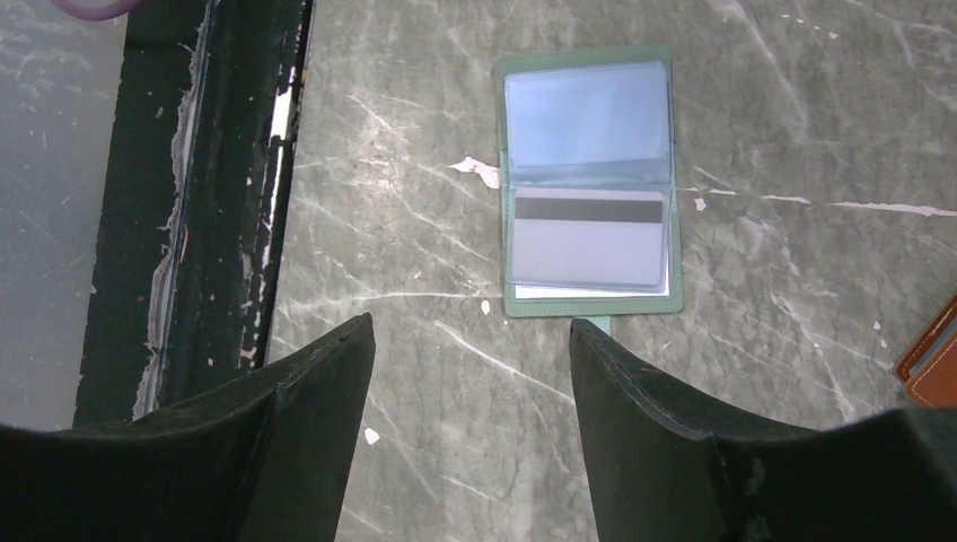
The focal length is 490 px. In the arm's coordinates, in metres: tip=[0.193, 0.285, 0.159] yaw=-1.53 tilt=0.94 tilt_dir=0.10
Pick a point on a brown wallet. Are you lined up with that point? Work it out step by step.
Brown wallet: pixel (925, 369)
Where the gripper would land, going straight down: (499, 316)
Error right in the picture ≈ 0.231 m
Error up in the picture ≈ -0.028 m
Picture right, in the arm's axes = (cos(yaw), sin(yaw)) = (cos(-1.53), sin(-1.53)) = (0.041, -0.999)
Picture up, in the arm's axes = (-sin(yaw), cos(yaw)) = (0.999, 0.041)
Move = error right × picture right + error up × picture up = 0.231 × (0.041, -0.999) + (-0.028) × (0.999, 0.041) = (-0.019, -0.232) m
New position = tip + move = (0.193, 0.285) + (-0.019, -0.232) = (0.174, 0.053) m
Distance to move = √((-0.019)² + (-0.232)²) = 0.233 m
Lined up (within 0.02 m)? 0.233 ≥ 0.02, so no
